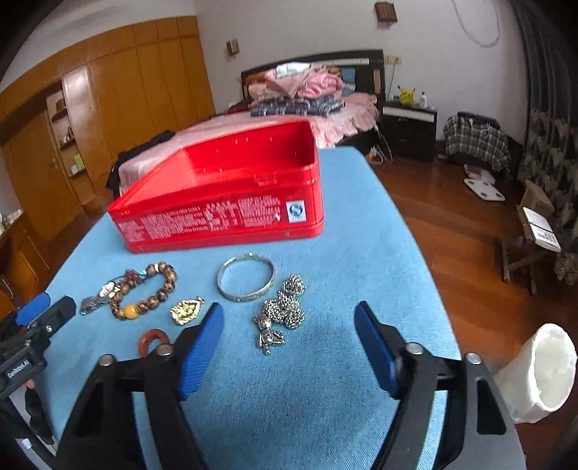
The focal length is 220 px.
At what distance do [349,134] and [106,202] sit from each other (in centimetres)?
309.8

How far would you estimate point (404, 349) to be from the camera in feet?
0.224

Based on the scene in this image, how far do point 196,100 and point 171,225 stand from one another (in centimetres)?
380.1

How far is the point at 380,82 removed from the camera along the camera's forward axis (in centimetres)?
158.2

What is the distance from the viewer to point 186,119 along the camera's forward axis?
9.361 ft

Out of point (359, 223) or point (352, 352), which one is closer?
point (352, 352)

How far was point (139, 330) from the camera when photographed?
0.148m

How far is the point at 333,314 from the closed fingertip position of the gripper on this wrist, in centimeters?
3.2

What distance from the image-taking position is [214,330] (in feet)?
0.319

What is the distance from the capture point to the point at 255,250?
20.5 centimetres

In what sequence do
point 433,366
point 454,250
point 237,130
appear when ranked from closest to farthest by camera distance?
point 433,366, point 454,250, point 237,130

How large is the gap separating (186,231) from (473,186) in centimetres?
179.3

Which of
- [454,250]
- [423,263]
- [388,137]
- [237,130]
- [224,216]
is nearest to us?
[423,263]

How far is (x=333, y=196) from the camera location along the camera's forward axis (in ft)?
0.851

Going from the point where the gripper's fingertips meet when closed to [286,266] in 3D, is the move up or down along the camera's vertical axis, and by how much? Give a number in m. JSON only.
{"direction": "up", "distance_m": 0.020}

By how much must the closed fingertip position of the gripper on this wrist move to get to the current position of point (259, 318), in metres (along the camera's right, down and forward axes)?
(-0.021, 0.012, 0.014)

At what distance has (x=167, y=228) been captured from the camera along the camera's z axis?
20.4cm

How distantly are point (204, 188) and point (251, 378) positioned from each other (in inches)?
5.87

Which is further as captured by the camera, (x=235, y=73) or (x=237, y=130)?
(x=235, y=73)

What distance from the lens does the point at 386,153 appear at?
1685 millimetres

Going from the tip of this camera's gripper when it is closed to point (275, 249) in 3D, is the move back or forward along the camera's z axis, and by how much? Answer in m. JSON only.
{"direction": "forward", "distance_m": 0.071}

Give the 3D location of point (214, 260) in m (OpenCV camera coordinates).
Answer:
(-0.071, 0.013, 0.202)

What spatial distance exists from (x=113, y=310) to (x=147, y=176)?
0.205 metres

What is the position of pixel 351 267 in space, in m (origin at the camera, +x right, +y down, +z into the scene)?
(0.049, 0.016, 0.171)

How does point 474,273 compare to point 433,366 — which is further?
point 474,273

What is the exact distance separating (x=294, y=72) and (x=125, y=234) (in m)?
1.357

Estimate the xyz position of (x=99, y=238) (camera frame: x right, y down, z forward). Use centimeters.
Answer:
(-34.8, -1.5, 29.8)
